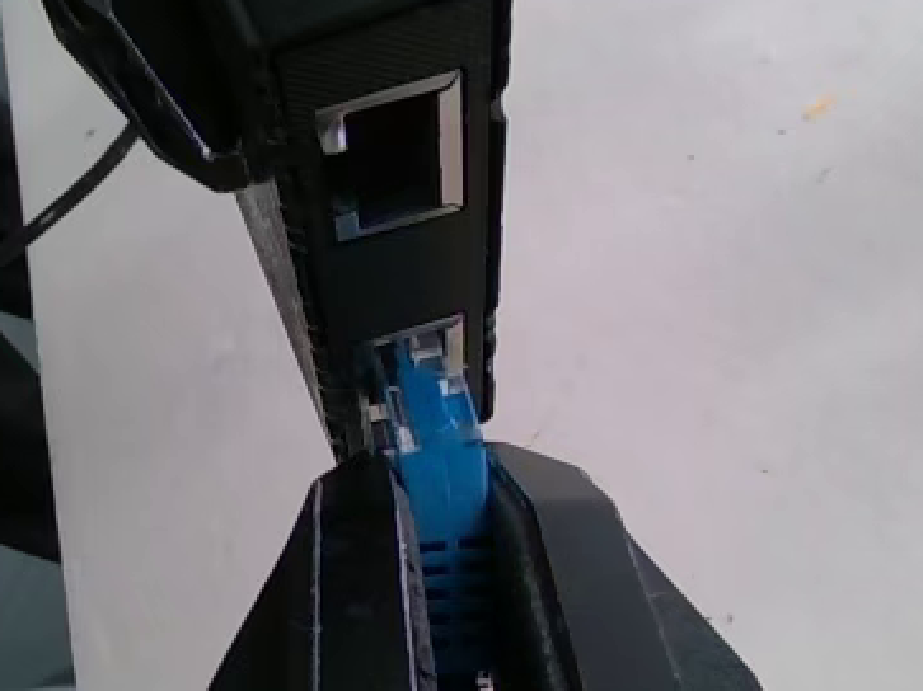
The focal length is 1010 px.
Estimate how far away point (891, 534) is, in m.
0.200
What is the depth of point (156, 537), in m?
0.276
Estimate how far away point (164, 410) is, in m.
0.295
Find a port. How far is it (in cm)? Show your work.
Pixel: (395, 143)
Edge pixels: (326, 174), (462, 140)
Size in pixels = sqrt((462 - 326)^2 + (174 - 140)^2) = 140 px
Physical size: about 1.1 cm
Depth = focal length * physical size / size in pixels = 1010 * 1.1 / 140 = 7.9 cm
